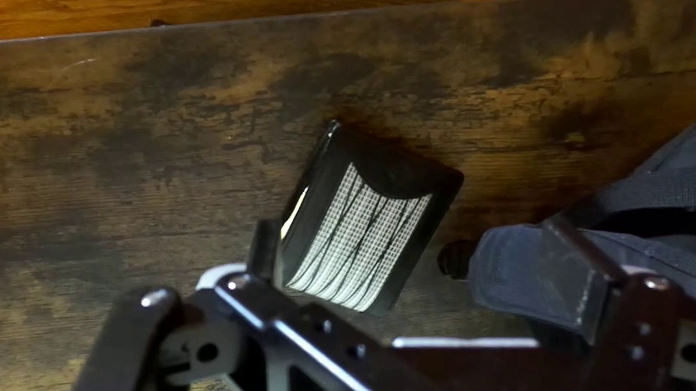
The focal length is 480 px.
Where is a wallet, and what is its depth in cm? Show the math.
Pixel: (371, 222)
Edge pixels: (294, 193), (420, 255)
Span in the image = √((420 - 294)² + (255 - 193)²) = 140 px
Actual span ≈ 9.1 cm
Depth = focal length · actual span / span in the image = 480 · 9.1 / 140 = 31.2 cm
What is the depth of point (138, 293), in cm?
10.7
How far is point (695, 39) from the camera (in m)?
0.280
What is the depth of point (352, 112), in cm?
29.2
